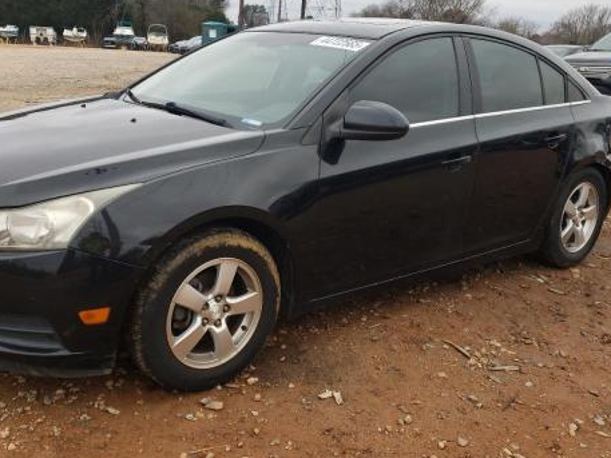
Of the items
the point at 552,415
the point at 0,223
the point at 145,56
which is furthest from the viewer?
the point at 145,56

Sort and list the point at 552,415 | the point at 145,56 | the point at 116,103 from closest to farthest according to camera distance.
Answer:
the point at 552,415
the point at 116,103
the point at 145,56

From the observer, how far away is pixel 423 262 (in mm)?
3779

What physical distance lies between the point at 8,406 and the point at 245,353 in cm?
101

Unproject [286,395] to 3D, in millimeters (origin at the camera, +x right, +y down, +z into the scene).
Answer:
(-83, 735, 3048)

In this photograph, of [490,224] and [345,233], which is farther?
[490,224]

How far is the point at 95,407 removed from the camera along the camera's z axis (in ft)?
9.37

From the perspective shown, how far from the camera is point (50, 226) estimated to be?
2.52 metres

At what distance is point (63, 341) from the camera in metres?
2.59

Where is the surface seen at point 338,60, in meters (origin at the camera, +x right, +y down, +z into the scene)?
(0.17, -0.86, 3.51)

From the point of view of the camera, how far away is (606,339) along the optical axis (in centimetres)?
386

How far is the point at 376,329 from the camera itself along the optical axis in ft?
12.2

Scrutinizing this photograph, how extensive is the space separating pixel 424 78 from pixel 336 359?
157 centimetres

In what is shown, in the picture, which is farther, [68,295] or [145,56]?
[145,56]

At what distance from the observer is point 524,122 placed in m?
4.16

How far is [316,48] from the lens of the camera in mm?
3710

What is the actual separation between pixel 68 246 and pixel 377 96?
68.1 inches

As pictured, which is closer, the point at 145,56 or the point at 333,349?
the point at 333,349

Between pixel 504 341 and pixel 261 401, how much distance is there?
1463 mm

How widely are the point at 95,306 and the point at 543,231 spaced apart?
3039 millimetres

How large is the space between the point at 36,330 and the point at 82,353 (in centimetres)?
19

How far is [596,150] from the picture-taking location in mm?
4618

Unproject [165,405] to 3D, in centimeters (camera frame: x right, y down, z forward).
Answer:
(-59, 74, 290)
